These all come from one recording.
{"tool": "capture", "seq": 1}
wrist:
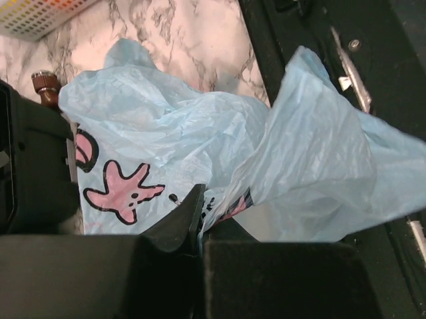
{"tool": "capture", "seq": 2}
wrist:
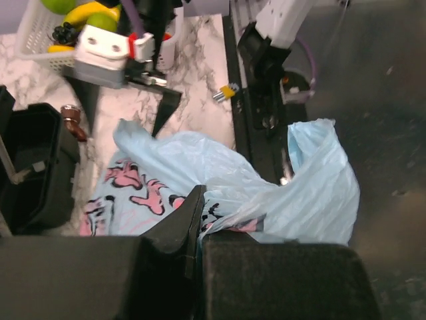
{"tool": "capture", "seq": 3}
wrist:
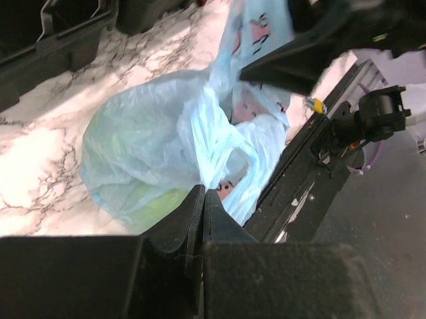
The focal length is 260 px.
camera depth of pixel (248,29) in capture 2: 450 millimetres
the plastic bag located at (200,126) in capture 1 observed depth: 165 millimetres
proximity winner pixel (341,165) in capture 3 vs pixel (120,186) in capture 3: pixel (120,186) in capture 3
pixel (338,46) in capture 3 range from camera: 225 millimetres
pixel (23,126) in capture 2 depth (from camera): 477 millimetres
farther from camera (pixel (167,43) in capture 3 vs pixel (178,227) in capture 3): pixel (167,43) in capture 3
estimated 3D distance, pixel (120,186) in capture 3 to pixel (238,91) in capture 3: 167 millimetres
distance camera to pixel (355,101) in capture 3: 651 millimetres
